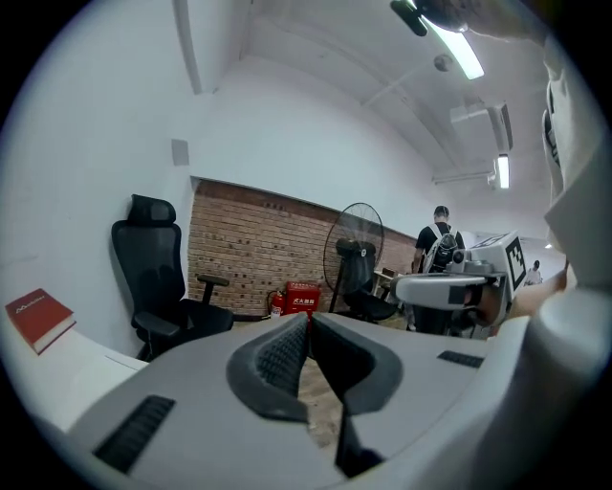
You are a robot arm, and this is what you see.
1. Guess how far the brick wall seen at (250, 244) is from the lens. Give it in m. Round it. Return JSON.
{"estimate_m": 1.4}
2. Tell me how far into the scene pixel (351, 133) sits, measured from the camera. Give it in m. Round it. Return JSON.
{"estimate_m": 1.5}
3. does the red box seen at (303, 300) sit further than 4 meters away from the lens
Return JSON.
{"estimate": false}
